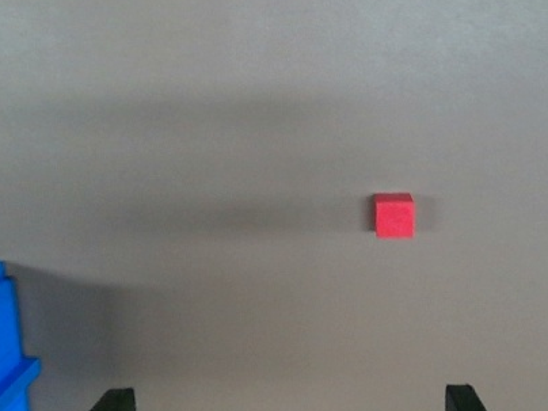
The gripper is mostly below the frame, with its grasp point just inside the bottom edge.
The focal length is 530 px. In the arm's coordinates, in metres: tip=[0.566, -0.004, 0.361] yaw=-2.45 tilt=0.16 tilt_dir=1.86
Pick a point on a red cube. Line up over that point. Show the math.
Red cube: pixel (392, 214)
Where the gripper would land: (333, 170)
Gap right in the image ≈ 0.055 m
Gap up in the image ≈ -0.037 m
Image right, in the arm's axes = (cos(yaw), sin(yaw)) = (cos(-2.45), sin(-2.45)) = (-0.770, -0.638)
Image up, in the arm's axes = (-sin(yaw), cos(yaw)) = (0.638, -0.770)
Move = gap right * image right + gap up * image up = 0.055 * (-0.770, -0.638) + (-0.037) * (0.638, -0.770) = (-0.066, -0.007) m
Target = tip + move = (0.566, -0.004) + (-0.066, -0.007) = (0.500, -0.011) m
Distance to move = sqrt((-0.066)^2 + (-0.007)^2) = 0.066 m
Lined up before the move (within 0.02 m)? 0.066 >= 0.02, so no
